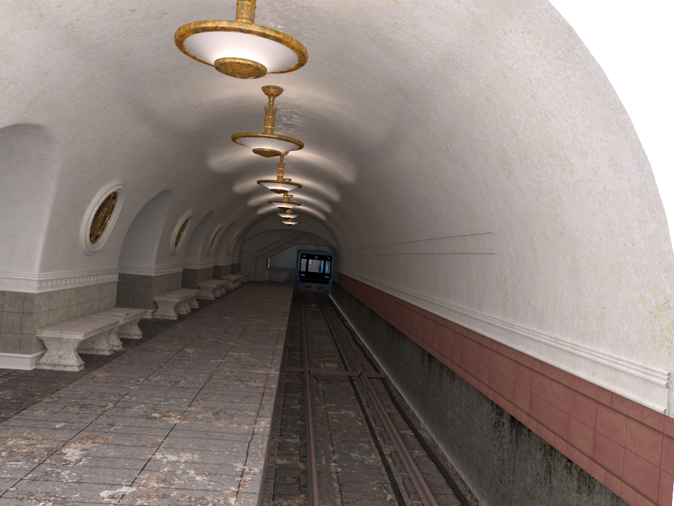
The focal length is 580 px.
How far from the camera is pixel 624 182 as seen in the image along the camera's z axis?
3.74 metres

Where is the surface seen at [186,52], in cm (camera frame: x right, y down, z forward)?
(-117, -155, 452)

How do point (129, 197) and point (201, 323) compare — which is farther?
point (201, 323)

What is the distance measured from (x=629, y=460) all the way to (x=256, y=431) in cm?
329

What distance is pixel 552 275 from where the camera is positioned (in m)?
5.14

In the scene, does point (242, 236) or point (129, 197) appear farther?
point (242, 236)

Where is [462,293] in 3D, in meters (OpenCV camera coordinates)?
(1.73, 0.56, 8.04)

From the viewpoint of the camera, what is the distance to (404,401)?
1164 cm

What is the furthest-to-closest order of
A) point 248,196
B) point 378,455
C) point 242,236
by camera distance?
1. point 242,236
2. point 248,196
3. point 378,455

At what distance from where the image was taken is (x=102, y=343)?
878 cm

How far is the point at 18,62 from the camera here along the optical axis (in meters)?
4.93

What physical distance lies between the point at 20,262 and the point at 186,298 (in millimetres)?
7072

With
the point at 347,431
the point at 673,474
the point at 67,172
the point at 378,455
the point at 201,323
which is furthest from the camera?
the point at 201,323

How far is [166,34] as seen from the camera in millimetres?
5827

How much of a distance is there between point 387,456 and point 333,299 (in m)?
28.6

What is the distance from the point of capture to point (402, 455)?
8.13 meters

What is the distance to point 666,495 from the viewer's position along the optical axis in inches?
137

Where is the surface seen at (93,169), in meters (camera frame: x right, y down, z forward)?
(-3.31, -1.13, 7.92)

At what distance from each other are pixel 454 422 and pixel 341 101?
4767 mm

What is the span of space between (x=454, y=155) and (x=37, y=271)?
17.7 ft

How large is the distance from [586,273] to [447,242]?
4068 millimetres

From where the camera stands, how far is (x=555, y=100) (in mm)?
4058
